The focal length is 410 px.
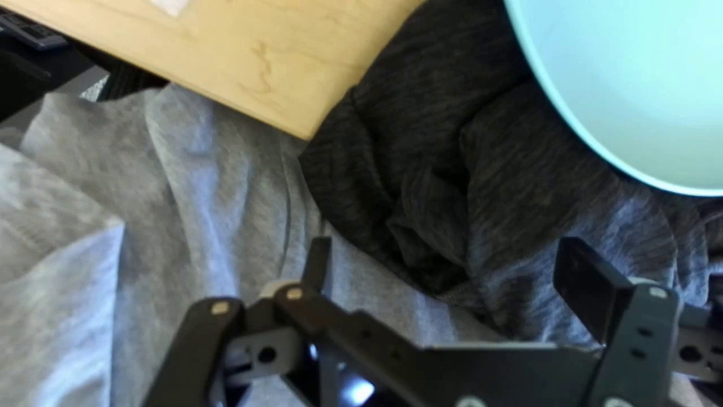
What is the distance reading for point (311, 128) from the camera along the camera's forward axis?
0.20m

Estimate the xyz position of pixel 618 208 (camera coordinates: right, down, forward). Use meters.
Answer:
(0.103, 0.002, 0.169)

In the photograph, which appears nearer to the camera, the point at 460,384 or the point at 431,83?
the point at 460,384

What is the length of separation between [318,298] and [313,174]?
92 mm

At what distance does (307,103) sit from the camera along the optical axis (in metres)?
0.19

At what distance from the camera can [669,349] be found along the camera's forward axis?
8.6cm

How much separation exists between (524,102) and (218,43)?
0.13m

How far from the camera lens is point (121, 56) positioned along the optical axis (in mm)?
168

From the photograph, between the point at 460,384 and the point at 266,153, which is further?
the point at 266,153

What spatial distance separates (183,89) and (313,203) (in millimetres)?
77

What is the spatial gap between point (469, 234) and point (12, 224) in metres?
0.15

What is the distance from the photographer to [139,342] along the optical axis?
12.8cm

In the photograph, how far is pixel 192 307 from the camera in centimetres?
10.7

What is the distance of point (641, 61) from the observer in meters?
0.18

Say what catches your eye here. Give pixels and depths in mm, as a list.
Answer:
- table [248, 67]: 180 mm

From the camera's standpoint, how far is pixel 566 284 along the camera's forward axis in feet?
0.49

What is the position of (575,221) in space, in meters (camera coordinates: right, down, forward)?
(0.082, 0.007, 0.163)

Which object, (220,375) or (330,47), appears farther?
(330,47)
